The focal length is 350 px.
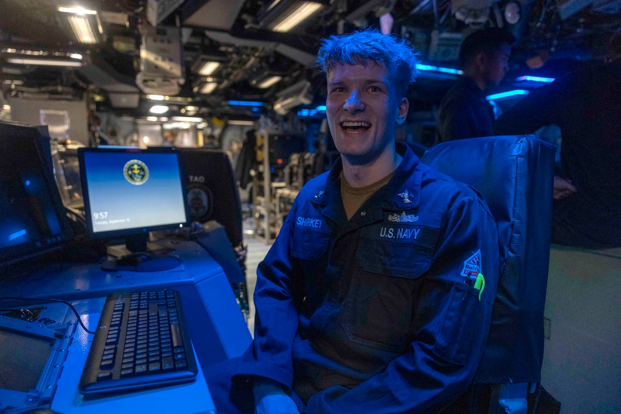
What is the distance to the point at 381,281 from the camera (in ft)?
3.31

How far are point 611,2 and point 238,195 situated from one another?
2592 mm

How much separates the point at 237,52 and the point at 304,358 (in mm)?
6171

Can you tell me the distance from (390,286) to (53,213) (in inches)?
53.3

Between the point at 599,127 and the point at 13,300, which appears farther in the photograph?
the point at 599,127

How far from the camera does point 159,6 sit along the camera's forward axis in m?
3.32

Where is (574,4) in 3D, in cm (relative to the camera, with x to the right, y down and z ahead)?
(169, -130, 225)

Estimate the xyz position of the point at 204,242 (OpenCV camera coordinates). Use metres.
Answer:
(-0.61, 0.20, 2.02)

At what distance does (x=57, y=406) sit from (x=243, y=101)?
1060 cm

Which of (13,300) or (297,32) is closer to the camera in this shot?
(13,300)

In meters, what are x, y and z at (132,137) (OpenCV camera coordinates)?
(-5.93, -2.31, 11.67)

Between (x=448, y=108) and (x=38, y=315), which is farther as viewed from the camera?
(x=448, y=108)

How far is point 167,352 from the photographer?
79cm

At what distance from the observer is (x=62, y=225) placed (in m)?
1.44

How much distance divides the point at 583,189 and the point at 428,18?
3592 millimetres

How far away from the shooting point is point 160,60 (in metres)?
4.29

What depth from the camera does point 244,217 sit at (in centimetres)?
941

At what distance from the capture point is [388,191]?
1061 millimetres

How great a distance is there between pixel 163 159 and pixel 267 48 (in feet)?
14.7

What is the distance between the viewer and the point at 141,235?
1713mm

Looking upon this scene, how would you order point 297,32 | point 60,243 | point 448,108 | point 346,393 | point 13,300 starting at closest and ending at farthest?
point 346,393 → point 13,300 → point 60,243 → point 448,108 → point 297,32

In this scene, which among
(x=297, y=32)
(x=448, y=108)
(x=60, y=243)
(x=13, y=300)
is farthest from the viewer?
(x=297, y=32)

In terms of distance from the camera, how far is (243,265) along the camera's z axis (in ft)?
8.56
